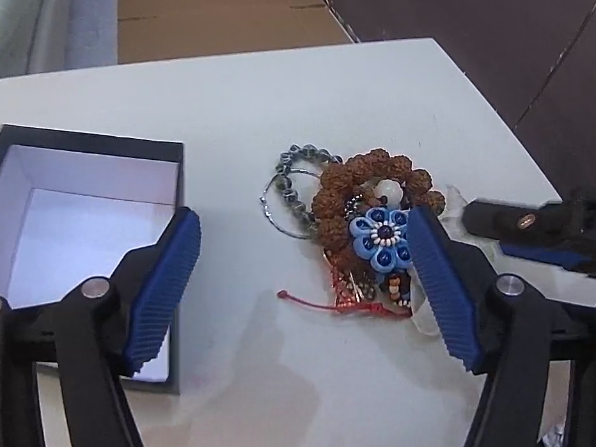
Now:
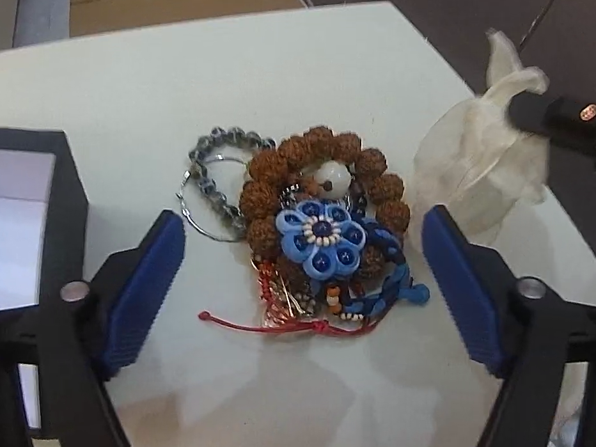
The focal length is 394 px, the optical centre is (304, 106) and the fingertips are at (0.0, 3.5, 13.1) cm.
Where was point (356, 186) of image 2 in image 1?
[406, 200]
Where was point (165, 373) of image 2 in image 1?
[247, 344]
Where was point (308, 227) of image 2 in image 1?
[375, 231]
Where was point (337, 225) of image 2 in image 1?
[398, 228]
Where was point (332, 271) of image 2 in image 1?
[393, 265]
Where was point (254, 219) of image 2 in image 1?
[324, 218]
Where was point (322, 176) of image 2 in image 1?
[380, 191]
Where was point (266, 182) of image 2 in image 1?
[335, 189]
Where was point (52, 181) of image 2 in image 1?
[176, 186]
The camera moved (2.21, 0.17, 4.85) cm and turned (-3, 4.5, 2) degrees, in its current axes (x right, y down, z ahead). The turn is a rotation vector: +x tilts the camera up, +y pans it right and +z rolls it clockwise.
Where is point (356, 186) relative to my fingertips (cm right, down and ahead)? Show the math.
In image 1: (406, 200)
Lens distortion: too large to triangulate
Depth by eye ≈ 21.3 cm
Right of the camera = (x - centre x) · depth / focal length = (356 - 304) · 21.3 / 394 = 2.8 cm
Down from the camera = (y - centre y) · depth / focal length = (186 - 106) · 21.3 / 394 = 4.3 cm
Offset = (right, down, depth) - fingertips = (2.8, 4.3, 21.3) - (0.0, 3.5, 13.1) = (2.8, 0.8, 8.2) cm
Would the fingertips close on that exact spot? no
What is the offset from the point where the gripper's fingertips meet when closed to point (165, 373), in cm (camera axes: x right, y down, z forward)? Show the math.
In image 1: (247, 344)
Lens distortion: too large to triangulate
Depth by eye ≈ 13.4 cm
Right of the camera ≈ -6.1 cm
Down from the camera ≈ 11.6 cm
Offset = (right, down, depth) - fingertips = (-6.1, 11.6, 13.4) - (0.0, 3.5, 13.1) = (-6.1, 8.1, 0.3) cm
Would the fingertips close on that exact spot? no
